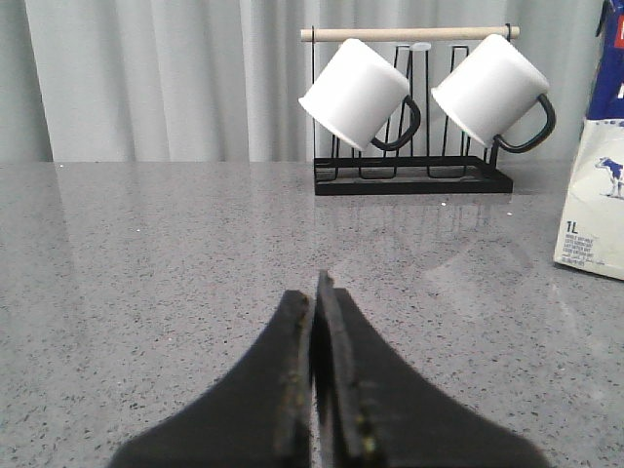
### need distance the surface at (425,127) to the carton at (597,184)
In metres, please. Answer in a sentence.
A straight line from the surface at (425,127) to the carton at (597,184) would be 0.331 m long.

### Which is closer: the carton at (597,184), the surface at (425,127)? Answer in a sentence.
When the carton at (597,184) and the surface at (425,127) are compared by distance to the camera, the closer is the carton at (597,184).

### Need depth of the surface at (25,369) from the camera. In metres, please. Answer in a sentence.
The surface at (25,369) is at a depth of 0.265 m.

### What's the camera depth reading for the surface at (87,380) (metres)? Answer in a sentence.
The distance from the camera to the surface at (87,380) comes out to 0.255 m.

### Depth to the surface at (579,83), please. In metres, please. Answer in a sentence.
In this image, the depth of the surface at (579,83) is roughly 0.677 m.

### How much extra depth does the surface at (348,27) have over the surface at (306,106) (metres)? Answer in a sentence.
Compared with the surface at (306,106), the surface at (348,27) is farther from the lens by 0.146 m.

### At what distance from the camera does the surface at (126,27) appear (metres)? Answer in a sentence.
The surface at (126,27) lies at roughly 0.650 m from the camera.

